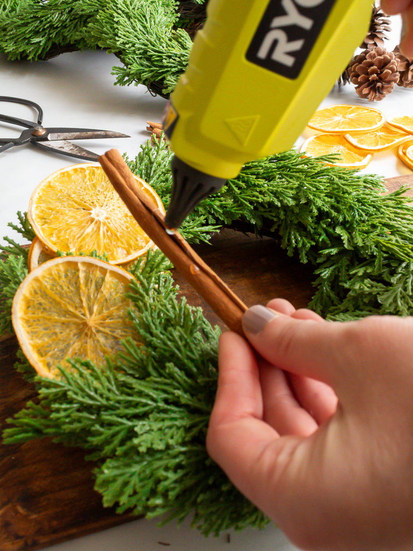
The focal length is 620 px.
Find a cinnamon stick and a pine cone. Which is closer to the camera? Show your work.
Cinnamon stick: pixel (173, 244), depth ≈ 25.2 cm
Pine cone: pixel (374, 73), depth ≈ 51.9 cm
Depths: 25.2 < 51.9
Answer: cinnamon stick
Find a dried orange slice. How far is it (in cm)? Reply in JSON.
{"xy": [88, 214], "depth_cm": 30.0}
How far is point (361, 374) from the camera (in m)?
0.196
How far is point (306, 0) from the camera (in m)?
0.181
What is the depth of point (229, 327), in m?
0.242
